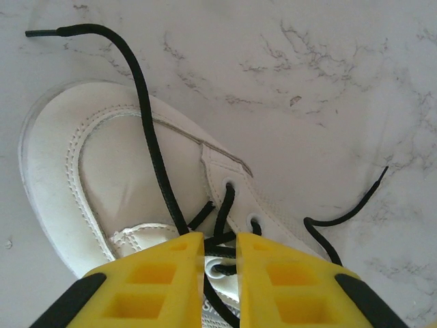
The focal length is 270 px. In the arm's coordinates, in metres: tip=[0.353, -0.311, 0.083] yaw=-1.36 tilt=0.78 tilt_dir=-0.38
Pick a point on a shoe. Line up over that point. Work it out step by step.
Shoe: at (102, 171)
Where the gripper would land: (207, 241)
Offset right in the image ≈ -0.038 m
Offset up in the image ≈ 0.027 m
Image right, in the arm's axes = (cos(yaw), sin(yaw)) = (cos(-1.36), sin(-1.36)) = (0.209, -0.978)
Image up, in the arm's axes = (-sin(yaw), cos(yaw)) = (0.978, 0.209)
Move = offset right × image right + offset up × image up = -0.038 × (0.209, -0.978) + 0.027 × (0.978, 0.209) = (0.018, 0.043) m
Target = tip + move = (0.353, -0.311) + (0.018, 0.043) = (0.371, -0.268) m
Distance to move = √(0.018² + 0.043²) = 0.047 m
Lined up to begin with (within 0.02 m)? 0.047 ≥ 0.02, so no
